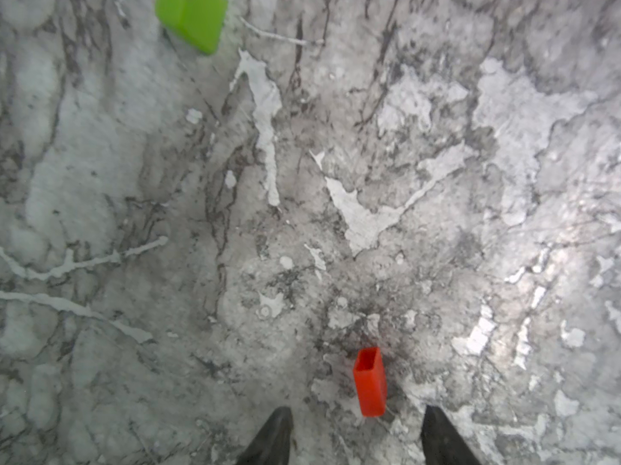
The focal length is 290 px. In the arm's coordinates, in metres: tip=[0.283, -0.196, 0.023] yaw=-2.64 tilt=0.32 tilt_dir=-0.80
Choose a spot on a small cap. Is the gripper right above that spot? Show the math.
Small cap: pixel (370, 375)
Where the gripper would land: (355, 389)
Error right in the picture ≈ 0.006 m
Error up in the picture ≈ 0.015 m
Picture right, in the arm's axes = (cos(yaw), sin(yaw)) = (cos(-2.64), sin(-2.64)) = (-0.877, -0.481)
Picture up, in the arm's axes = (-sin(yaw), cos(yaw)) = (0.481, -0.877)
Move = error right × picture right + error up × picture up = 0.006 × (-0.877, -0.481) + 0.015 × (0.481, -0.877) = (0.002, -0.016) m
Goal = tip + move = (0.283, -0.196) + (0.002, -0.016) = (0.285, -0.212) m
Distance to move = √(0.002² + (-0.016)²) = 0.016 m
Lined up (within 0.02 m)? 0.016 < 0.02, so yes
